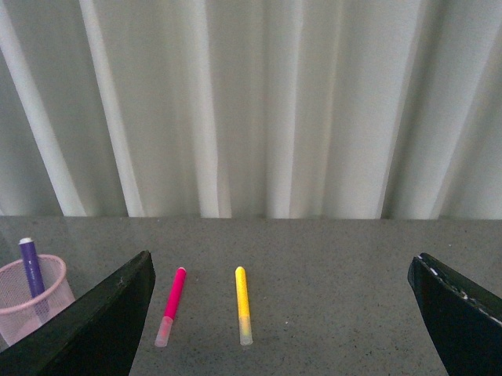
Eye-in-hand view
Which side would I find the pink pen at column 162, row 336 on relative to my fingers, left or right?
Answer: Left, judging by the image.
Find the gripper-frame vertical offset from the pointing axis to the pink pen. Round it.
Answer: Jog 29 centimeters down.
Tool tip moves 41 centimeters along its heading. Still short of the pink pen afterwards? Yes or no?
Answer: No.
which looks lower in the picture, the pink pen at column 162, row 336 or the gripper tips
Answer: The pink pen at column 162, row 336 is lower in the picture.
